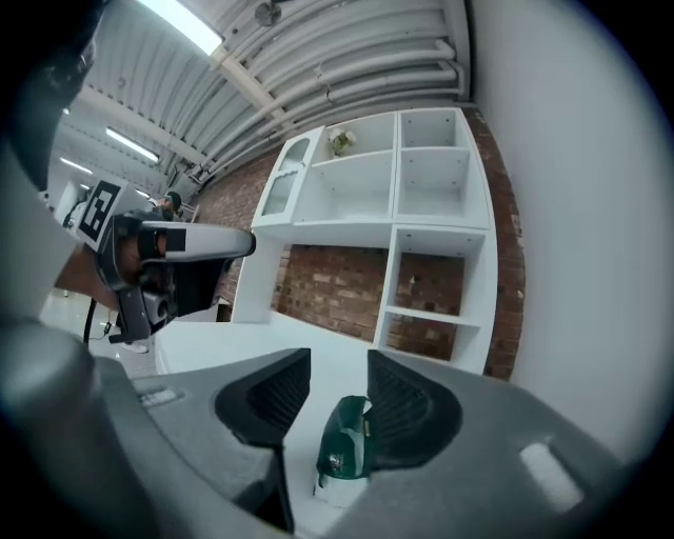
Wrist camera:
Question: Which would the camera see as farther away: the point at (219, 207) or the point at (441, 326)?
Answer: The point at (219, 207) is the farther one.

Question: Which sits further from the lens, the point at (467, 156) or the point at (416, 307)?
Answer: The point at (416, 307), I'd say.

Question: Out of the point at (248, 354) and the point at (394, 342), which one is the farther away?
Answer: My answer is the point at (394, 342).

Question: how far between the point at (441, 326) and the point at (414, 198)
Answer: Approximately 24.1 inches.

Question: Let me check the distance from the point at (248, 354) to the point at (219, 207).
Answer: ~95.8 inches

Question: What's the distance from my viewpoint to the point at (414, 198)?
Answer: Its depth is about 27.5 inches.

